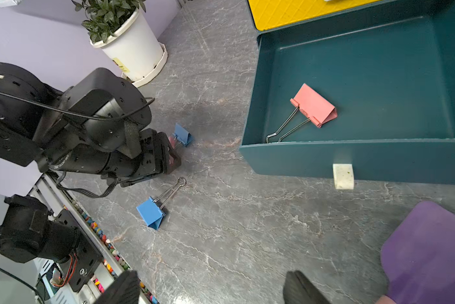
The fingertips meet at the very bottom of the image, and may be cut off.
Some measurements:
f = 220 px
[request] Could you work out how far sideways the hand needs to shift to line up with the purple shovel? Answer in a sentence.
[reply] The left/right displacement of the purple shovel relative to the tool tip is 0.223 metres to the right.
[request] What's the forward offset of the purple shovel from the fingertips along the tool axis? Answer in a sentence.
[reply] For the fingertips to be even with the purple shovel, the arm must advance 0.085 metres.
